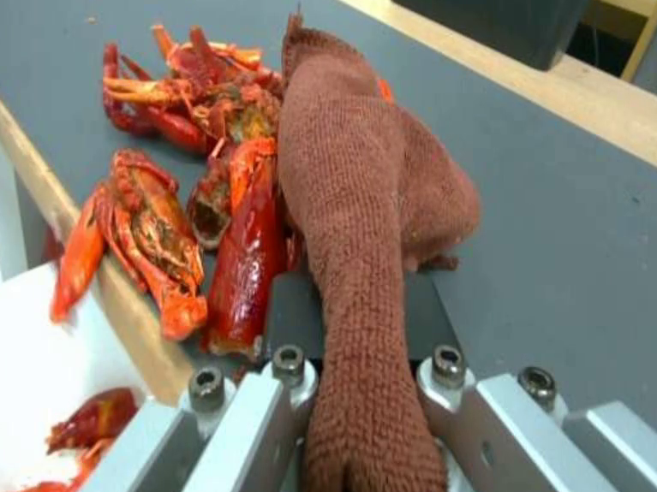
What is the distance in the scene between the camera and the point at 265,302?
0.429ft

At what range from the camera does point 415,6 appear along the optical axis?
58.6 cm

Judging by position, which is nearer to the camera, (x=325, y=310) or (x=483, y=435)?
(x=483, y=435)

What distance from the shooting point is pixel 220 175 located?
16.0cm

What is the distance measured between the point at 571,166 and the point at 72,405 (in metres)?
0.378

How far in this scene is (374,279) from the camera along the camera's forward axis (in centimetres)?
10.0

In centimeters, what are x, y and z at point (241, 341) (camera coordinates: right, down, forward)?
(-2.7, 2.2, 12.7)

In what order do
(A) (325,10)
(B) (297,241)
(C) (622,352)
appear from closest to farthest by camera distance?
(B) (297,241) → (C) (622,352) → (A) (325,10)

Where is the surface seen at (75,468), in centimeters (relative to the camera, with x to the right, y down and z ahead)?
(-15.5, 10.3, 24.6)

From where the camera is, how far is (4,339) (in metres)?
0.225

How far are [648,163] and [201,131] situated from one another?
0.385 m

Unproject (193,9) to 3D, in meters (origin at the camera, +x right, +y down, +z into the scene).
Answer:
(-0.125, -0.163, 0.379)

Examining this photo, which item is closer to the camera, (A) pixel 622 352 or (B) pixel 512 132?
(A) pixel 622 352

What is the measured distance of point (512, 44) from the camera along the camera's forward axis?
530mm

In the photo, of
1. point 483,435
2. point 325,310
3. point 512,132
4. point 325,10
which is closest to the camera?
point 483,435

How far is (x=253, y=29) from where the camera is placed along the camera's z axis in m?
0.380

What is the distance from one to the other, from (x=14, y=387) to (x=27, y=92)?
0.414 ft

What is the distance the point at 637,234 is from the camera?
0.918 ft

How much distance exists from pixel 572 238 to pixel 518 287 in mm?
73

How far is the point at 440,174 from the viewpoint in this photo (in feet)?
0.537

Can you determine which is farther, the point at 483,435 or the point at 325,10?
the point at 325,10

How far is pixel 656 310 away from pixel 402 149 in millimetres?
172
